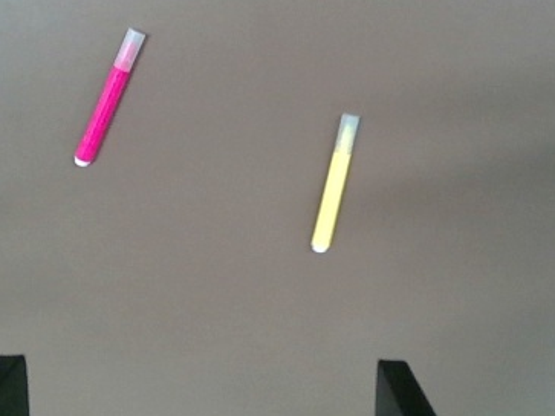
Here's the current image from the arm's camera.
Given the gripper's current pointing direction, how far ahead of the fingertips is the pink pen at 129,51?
Around 37.1 cm.
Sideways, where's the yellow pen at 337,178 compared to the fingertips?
Right 9.8 cm.
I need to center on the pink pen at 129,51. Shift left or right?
Left.
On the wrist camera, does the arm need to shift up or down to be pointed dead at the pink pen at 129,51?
Up.
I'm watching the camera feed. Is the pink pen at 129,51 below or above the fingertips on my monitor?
Above.
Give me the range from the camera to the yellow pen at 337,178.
Around 54.7 cm.
